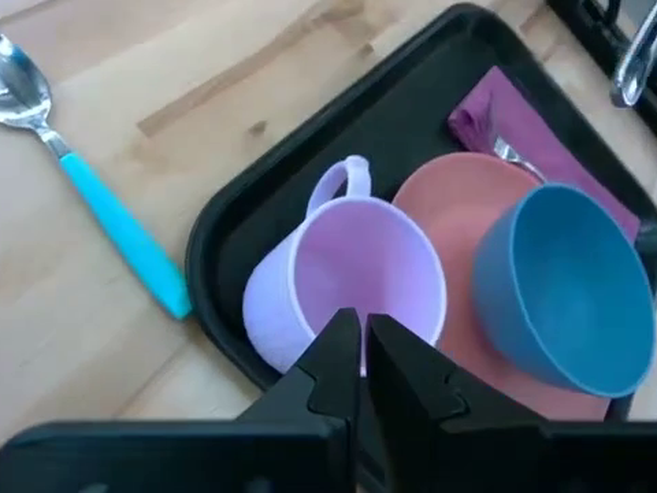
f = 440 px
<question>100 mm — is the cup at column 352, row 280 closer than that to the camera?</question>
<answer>No</answer>
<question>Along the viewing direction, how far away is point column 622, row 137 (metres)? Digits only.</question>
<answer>0.561</answer>
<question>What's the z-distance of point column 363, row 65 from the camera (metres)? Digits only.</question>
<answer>0.389</answer>
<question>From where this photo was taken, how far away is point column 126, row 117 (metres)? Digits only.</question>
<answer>0.278</answer>
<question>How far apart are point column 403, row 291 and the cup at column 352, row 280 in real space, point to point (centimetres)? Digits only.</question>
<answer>3.0</answer>
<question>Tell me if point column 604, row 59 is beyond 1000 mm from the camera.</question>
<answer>No</answer>
